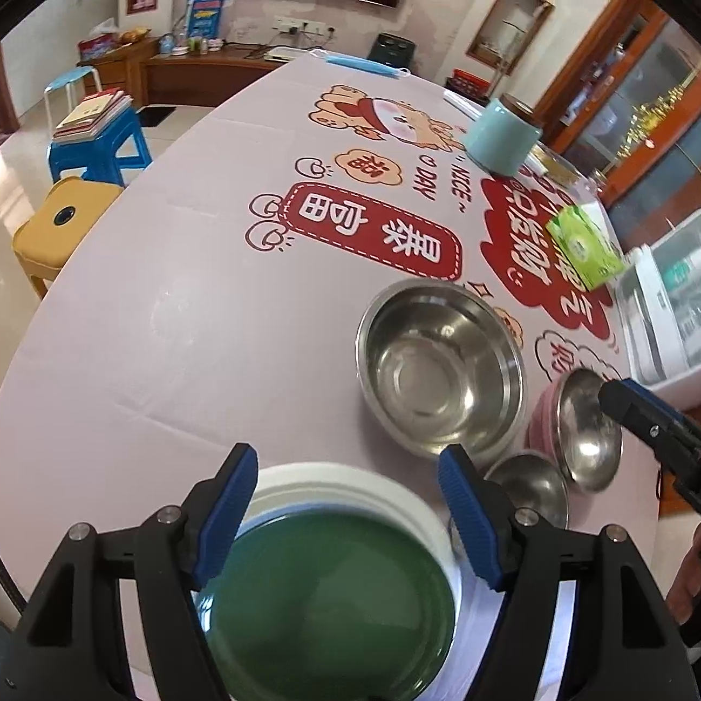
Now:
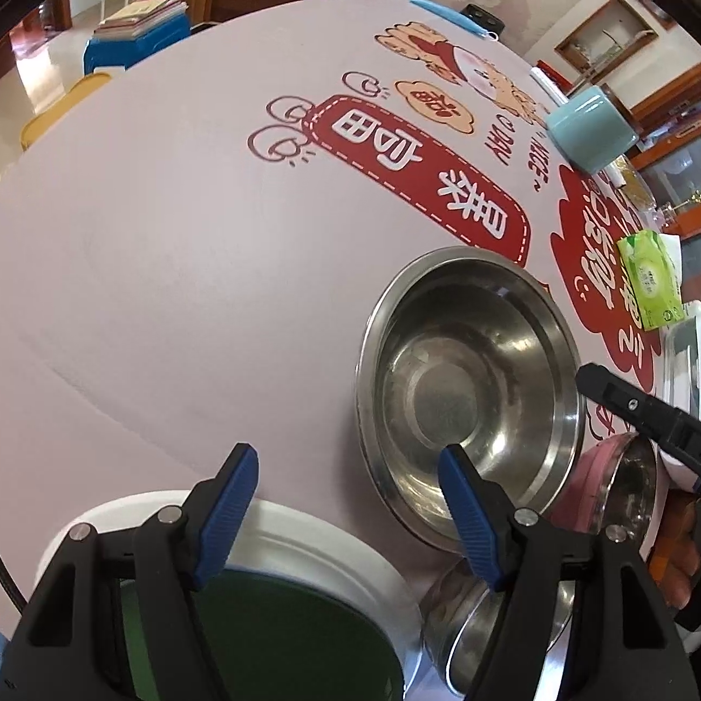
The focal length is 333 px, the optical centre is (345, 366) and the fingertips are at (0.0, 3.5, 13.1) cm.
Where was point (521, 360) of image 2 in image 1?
[467, 342]
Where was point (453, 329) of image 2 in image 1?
[413, 334]
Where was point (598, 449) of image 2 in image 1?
[550, 386]
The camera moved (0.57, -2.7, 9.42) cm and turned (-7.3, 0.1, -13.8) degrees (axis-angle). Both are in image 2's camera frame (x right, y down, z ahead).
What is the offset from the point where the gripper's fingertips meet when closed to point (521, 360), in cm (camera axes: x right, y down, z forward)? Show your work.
In image 1: (467, 342)
Lens distortion: too large to triangulate
Depth by eye ≈ 18.5 cm
Right of the camera ≈ 10.9 cm
Down from the camera ≈ -0.4 cm
Offset = (right, down, depth) - fingertips = (10.9, -0.4, 18.5) - (0.0, 3.5, 13.1) = (10.9, -3.9, 5.4) cm
Between the fingers? no
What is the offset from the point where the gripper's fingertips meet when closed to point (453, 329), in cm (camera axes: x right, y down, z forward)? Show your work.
In image 1: (413, 334)
Lens distortion: small
Without the rotation = (413, 334) rotated by (7.3, -0.1, 13.8) degrees = (424, 308)
Disparity in x = 424 - 453 = -29 px
Pixels from centre = 424 - 345 = 79 px
Depth = (focal length * move right - pixels from centre * move ahead) / disparity = (333 * 0.57 - 79 * 9.42) / (-29) = (189.81 - 744.18) / (-29) = -554.37 / (-29) = 19.1 cm
Right of the camera ≈ 6.4 cm
Down from the camera ≈ -2.2 cm
Offset = (right, down, depth) - fingertips = (6.4, -2.2, 19.1) - (0.0, 3.5, 13.1) = (6.4, -5.7, 6.0) cm
Between the fingers? no
